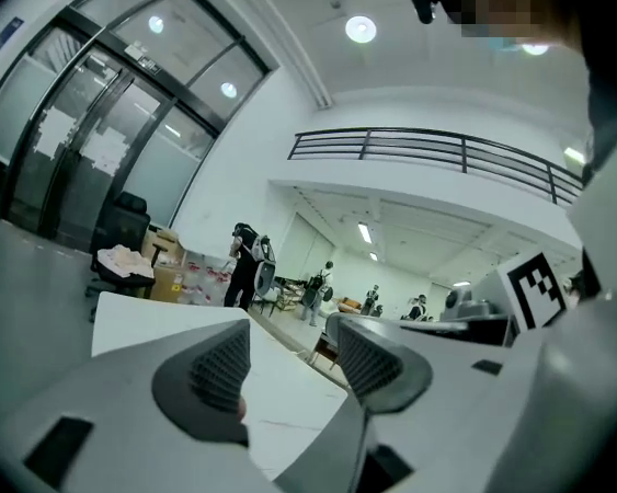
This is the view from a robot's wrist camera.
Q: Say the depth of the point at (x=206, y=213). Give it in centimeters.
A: 229 cm.
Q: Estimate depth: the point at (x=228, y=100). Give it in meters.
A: Close to 2.09 m.
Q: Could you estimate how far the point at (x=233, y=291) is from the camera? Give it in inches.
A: 77 in.
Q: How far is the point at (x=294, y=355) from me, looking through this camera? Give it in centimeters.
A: The point at (x=294, y=355) sits about 65 cm away.
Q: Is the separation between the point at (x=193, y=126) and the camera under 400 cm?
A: yes
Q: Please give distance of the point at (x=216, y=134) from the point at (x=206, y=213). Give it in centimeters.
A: Somewhere around 136 cm.
